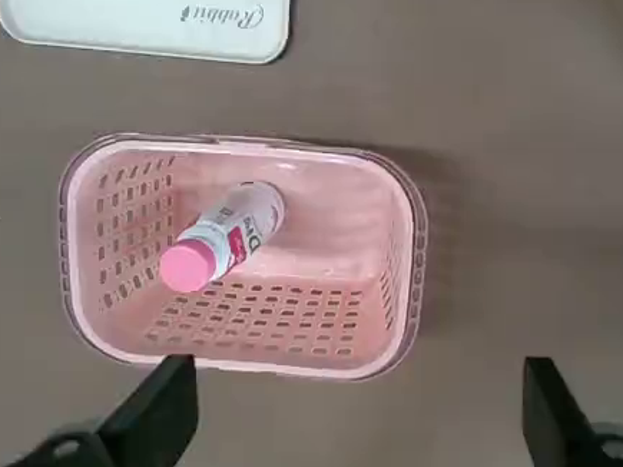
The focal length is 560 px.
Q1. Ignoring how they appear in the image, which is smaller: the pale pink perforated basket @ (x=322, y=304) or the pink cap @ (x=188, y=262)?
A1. The pink cap.

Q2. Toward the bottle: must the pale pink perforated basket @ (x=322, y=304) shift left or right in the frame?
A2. Left.

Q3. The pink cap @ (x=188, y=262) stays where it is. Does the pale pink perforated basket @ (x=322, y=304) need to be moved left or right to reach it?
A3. Left.

